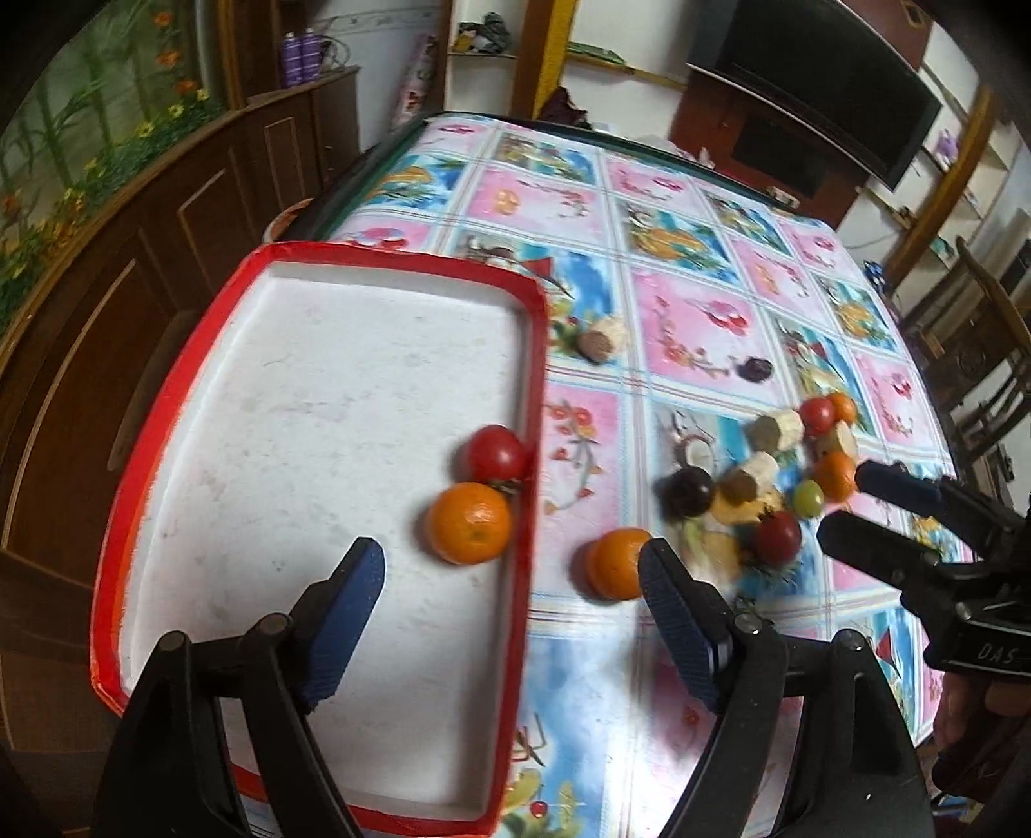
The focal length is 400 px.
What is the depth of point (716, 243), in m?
0.362
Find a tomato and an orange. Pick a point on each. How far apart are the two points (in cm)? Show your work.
Tomato: at (495, 455), depth ~ 17.2 cm
Orange: at (470, 519), depth ~ 15.3 cm
Difference in the image plane ~ 2.6 cm
Depth difference = 17.2 - 15.3 = 1.9 cm
Straight-line distance = sqrt(difference in the image plane**2 + depth difference**2) = sqrt(2.6**2 + 1.9**2) = 3.2 cm
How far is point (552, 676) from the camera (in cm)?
15.4
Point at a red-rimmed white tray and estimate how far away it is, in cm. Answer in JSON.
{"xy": [316, 409], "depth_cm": 19.2}
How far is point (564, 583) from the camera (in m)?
0.176
